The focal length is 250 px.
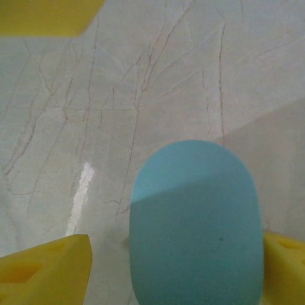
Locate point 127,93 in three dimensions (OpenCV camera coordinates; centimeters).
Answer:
(-1.1, -2.7, 11.4)

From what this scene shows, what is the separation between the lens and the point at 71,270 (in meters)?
0.079

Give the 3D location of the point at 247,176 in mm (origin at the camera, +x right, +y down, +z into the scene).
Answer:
(30, 7, 76)

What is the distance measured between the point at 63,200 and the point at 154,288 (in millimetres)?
57

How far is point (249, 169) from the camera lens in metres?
0.098

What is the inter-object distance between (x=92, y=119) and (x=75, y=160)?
0.066ft

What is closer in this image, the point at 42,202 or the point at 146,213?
the point at 146,213

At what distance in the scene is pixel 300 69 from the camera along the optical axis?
4.02 inches

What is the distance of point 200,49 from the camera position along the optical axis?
0.112m

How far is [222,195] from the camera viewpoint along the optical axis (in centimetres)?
7.3

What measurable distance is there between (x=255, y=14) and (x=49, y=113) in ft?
0.343

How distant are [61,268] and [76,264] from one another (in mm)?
11

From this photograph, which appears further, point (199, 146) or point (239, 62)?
point (239, 62)

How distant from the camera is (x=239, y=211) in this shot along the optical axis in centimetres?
7.2

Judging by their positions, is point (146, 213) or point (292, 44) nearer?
point (146, 213)

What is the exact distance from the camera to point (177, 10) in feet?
0.387

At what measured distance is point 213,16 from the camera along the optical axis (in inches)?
4.49
